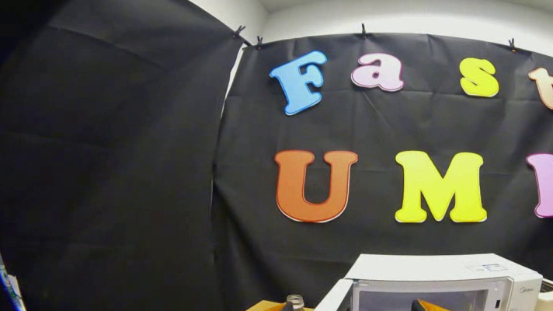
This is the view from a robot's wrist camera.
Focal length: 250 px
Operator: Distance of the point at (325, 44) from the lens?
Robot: Looks like 1144 mm.
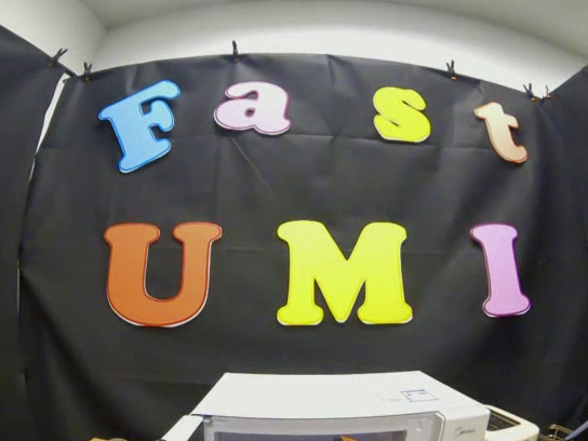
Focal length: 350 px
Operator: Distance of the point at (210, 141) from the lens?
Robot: Looks like 980 mm.
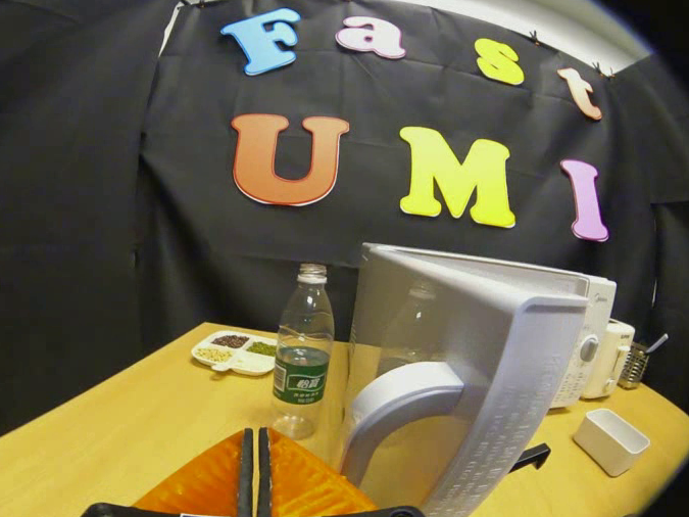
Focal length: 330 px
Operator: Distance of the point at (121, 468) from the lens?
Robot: Looks like 195 mm.
